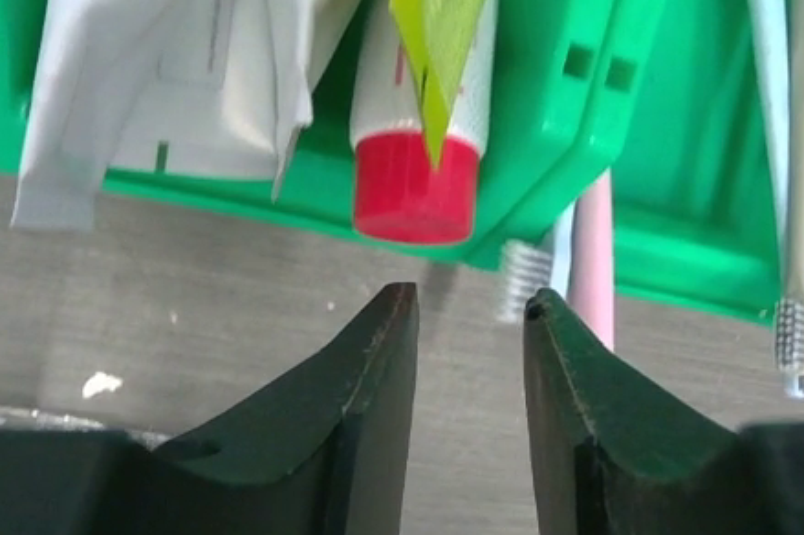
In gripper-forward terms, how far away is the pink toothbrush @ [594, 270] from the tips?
About 3.0 cm along the axis.
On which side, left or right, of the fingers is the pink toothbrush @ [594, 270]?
For the pink toothbrush @ [594, 270], it's right.
